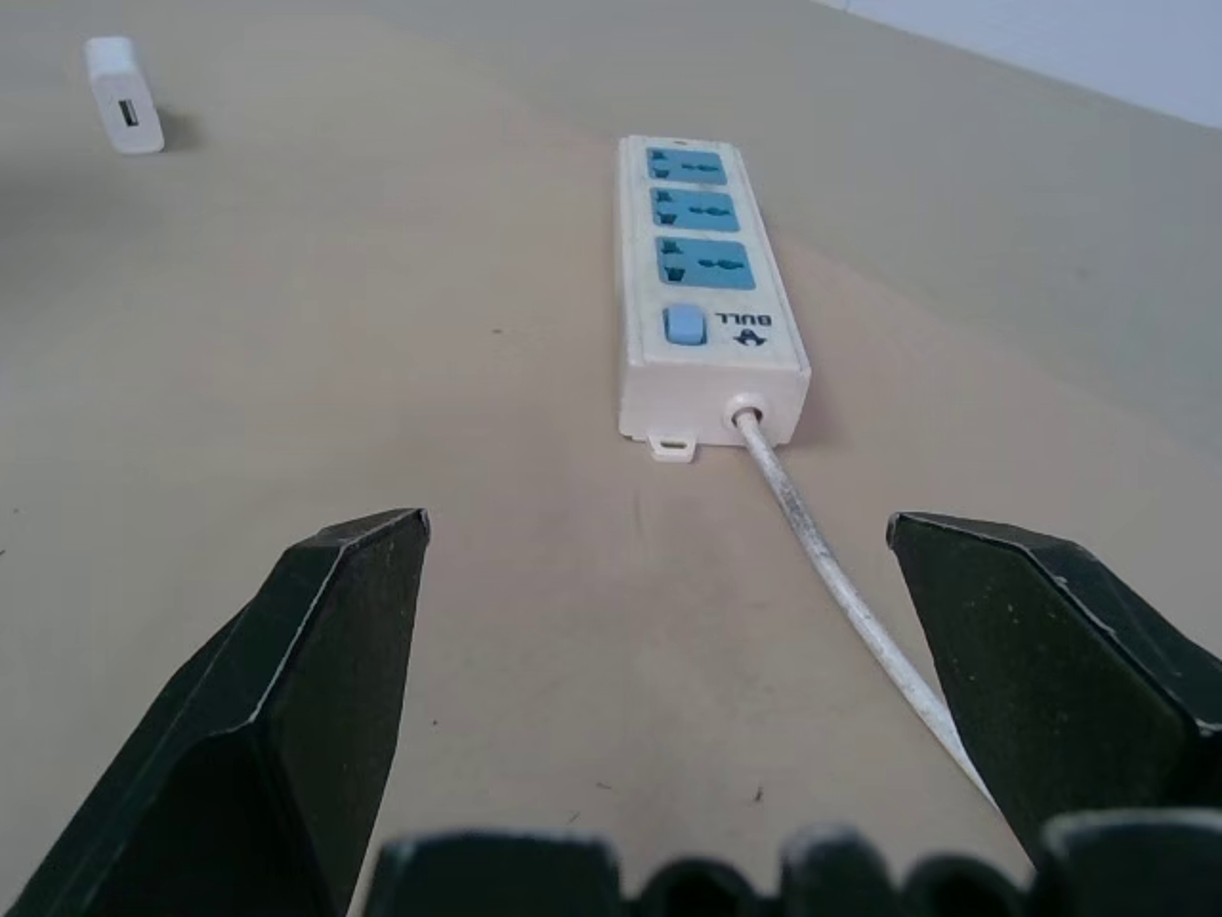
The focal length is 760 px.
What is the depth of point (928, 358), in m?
0.307
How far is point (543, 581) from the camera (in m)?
0.211
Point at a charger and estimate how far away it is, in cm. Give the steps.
Location: (126, 94)
Edges: (98, 105), (148, 87)
Apparent span = √((148 - 98)² + (105 - 87)²) = 53 px
Physical span ≈ 2.4 cm
Distance from the camera = focal length × physical span / apparent span = 760 × 2.4 / 53 = 34.4 cm
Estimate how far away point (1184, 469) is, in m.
0.277
